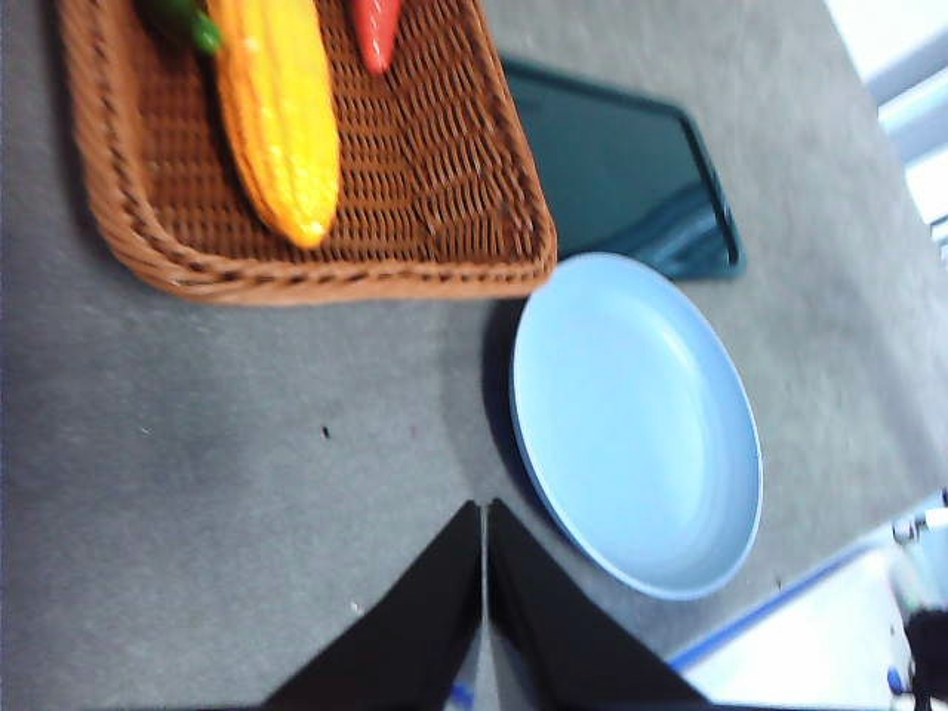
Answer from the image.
What lateral offset separates the plate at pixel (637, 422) from the gripper's fingertips?
1. right by 9.3cm
2. left by 9.3cm
Answer: 1
What lateral offset separates the brown wicker basket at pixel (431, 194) from the gripper's fingertips?
1. right by 2.9cm
2. left by 2.9cm
Answer: 2
What lateral offset separates the corn from the gripper's fingertips?
1. right by 8.3cm
2. left by 8.3cm
Answer: 2
